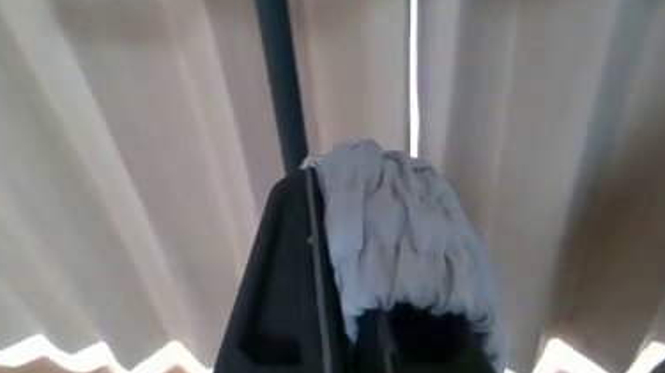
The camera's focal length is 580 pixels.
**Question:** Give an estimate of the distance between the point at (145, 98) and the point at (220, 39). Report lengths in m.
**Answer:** 0.133 m.

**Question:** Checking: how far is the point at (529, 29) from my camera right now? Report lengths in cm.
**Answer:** 56.1 cm.

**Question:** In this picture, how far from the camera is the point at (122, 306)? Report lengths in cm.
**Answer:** 102.2 cm.

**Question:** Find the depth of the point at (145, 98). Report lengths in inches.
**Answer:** 25.8 in.

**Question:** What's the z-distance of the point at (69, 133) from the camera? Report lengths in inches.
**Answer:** 27.5 in.

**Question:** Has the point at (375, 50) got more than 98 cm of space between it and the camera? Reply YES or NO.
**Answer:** NO.

